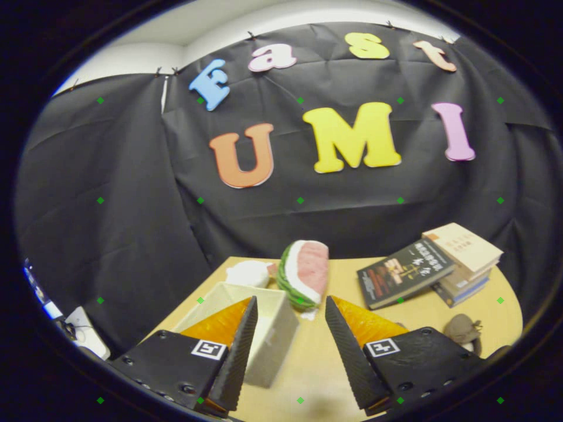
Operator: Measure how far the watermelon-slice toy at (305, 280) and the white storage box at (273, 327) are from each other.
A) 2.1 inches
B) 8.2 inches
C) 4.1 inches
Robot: B
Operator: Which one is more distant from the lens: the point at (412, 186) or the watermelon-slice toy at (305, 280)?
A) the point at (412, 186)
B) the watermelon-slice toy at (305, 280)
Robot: A
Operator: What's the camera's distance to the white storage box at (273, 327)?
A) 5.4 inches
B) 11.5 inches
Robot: B
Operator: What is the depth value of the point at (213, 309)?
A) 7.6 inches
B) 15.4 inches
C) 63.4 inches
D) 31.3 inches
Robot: B
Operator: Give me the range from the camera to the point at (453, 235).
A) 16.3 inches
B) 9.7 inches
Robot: A
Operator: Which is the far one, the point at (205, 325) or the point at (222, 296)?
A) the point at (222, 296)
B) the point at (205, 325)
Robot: A
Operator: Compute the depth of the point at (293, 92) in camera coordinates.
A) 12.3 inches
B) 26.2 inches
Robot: B
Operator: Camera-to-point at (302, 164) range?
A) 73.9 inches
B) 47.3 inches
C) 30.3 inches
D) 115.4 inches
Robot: C
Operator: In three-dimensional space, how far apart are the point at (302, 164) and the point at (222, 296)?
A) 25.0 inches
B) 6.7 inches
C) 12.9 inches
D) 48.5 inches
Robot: A
